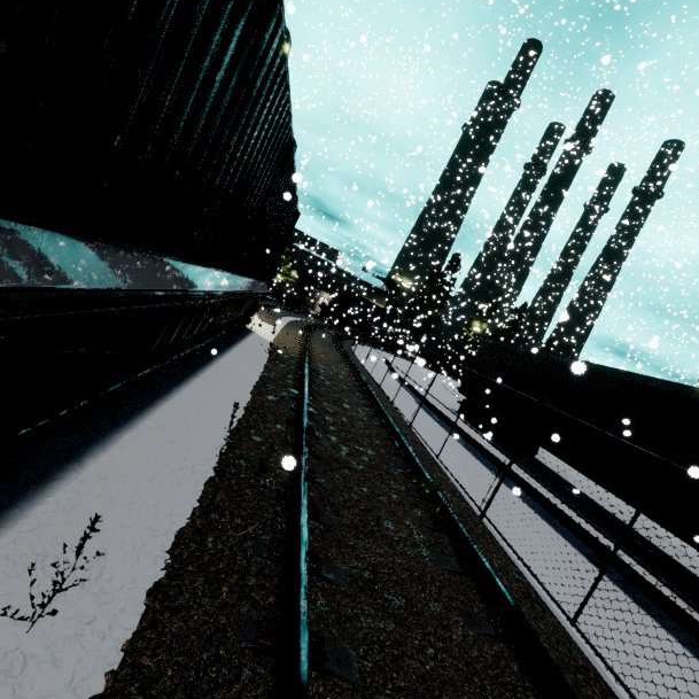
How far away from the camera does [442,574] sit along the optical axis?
3.67 meters

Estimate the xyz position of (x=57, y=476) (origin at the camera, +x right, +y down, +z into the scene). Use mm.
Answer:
(-2007, 882, 2516)

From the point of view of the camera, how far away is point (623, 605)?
6.20 m

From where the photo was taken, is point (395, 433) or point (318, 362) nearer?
point (395, 433)

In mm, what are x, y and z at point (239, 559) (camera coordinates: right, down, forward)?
(-799, 1531, 2647)

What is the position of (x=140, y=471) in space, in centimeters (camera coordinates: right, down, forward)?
(-172, 101, 301)

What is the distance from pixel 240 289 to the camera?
20.9 feet

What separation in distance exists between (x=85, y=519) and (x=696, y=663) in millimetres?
8266

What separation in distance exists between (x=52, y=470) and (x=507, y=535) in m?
7.11

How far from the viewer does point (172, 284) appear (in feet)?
10.3

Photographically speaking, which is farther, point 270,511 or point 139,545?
point 270,511

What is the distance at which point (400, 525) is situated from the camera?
4256mm

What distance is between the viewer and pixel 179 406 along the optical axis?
14.5 ft

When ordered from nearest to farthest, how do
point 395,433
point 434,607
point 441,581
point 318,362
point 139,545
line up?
point 139,545 < point 434,607 < point 441,581 < point 395,433 < point 318,362

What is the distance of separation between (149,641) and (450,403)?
1881cm

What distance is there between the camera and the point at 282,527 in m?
3.20

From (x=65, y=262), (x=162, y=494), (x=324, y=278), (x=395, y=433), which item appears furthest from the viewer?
(x=324, y=278)

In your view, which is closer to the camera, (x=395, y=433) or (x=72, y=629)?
(x=72, y=629)

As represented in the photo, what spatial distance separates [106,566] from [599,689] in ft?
13.8

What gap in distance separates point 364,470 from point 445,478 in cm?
249

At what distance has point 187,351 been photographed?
6.05 metres

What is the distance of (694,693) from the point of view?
15.1 ft

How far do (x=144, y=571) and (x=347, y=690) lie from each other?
4.62 feet
